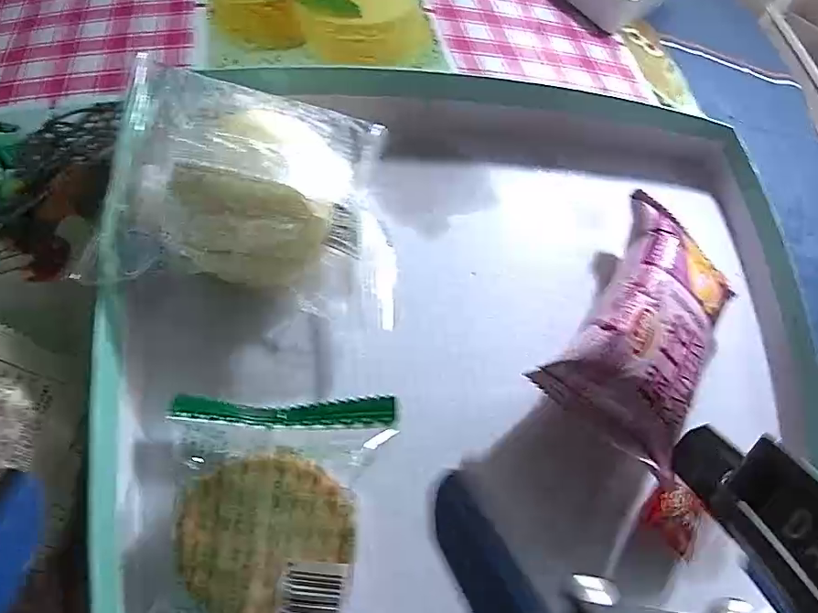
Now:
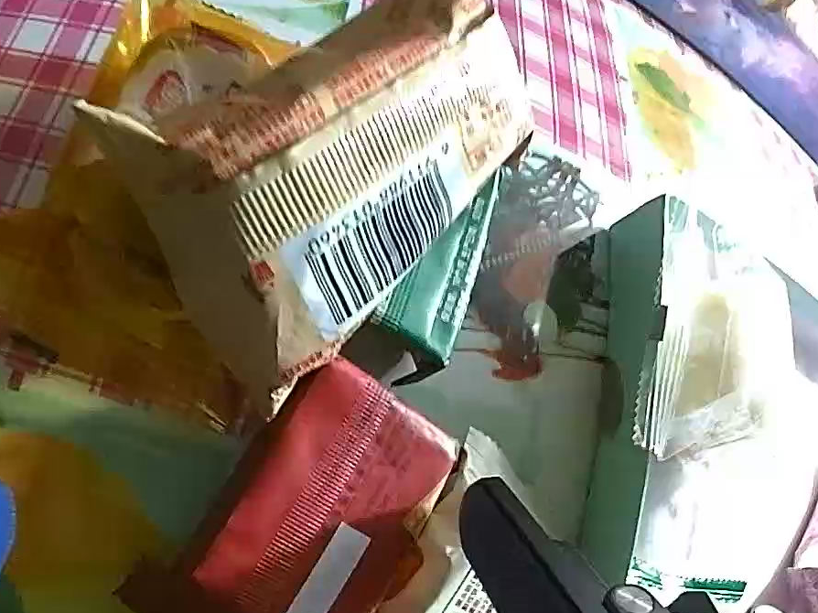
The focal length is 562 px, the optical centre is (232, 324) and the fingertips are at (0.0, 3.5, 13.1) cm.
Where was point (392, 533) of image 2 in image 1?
out of view
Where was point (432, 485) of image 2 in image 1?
out of view
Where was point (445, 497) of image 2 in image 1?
out of view
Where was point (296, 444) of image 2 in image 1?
out of view
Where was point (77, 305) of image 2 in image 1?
out of view
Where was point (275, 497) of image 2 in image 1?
out of view
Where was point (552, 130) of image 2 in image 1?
[94, 86]
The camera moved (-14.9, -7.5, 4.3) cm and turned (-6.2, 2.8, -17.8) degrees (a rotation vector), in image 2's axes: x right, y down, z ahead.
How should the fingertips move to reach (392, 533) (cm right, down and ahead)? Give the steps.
In image 1: out of view, so can't triangulate
Estimated depth: about 11.2 cm
Right of the camera: about 3.4 cm
Down from the camera: about 4.5 cm
Offset = (right, down, depth) - fingertips = (3.4, 4.5, 11.2) - (0.0, 3.5, 13.1) = (3.4, 1.0, -1.9) cm
Between the fingers? maybe
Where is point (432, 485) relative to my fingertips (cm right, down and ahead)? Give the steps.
In image 1: out of view, so can't triangulate
Estimated depth: about 11.6 cm
Right of the camera: about 4.4 cm
Down from the camera: about 3.6 cm
Offset = (right, down, depth) - fingertips = (4.4, 3.6, 11.6) - (0.0, 3.5, 13.1) = (4.4, 0.1, -1.5) cm
Between the fingers? maybe
